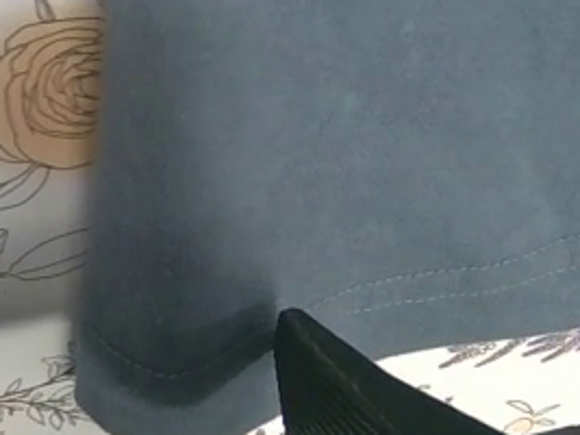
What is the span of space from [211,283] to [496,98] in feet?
0.192

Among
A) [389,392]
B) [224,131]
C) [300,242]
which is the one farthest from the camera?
[300,242]

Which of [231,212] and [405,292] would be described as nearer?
[231,212]

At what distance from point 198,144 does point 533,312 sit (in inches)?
3.64

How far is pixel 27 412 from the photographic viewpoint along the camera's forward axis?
163 millimetres

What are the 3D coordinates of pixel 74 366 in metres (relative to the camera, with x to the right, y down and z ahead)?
(-0.041, 0.028, 0.157)

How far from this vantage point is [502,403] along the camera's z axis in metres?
0.224

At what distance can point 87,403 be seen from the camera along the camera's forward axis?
158mm

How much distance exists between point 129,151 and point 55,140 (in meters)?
0.012

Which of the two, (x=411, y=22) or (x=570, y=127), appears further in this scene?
(x=570, y=127)

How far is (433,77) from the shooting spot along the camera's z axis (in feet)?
0.487

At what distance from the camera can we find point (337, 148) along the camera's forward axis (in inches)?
5.83

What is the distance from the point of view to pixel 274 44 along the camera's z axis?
0.427ft

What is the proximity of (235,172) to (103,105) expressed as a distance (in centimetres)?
2.5

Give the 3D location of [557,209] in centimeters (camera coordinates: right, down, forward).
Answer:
(5.1, -0.1, 17.7)

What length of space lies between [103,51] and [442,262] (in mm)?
83

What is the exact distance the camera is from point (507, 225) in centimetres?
17.4

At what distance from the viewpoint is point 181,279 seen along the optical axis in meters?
0.147

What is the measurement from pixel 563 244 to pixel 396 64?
0.062m

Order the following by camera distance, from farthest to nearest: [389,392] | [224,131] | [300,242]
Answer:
1. [300,242]
2. [224,131]
3. [389,392]

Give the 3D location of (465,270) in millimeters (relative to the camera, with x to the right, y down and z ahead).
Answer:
(34, 11, 177)

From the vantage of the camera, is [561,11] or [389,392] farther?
[561,11]

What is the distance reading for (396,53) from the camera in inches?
5.62
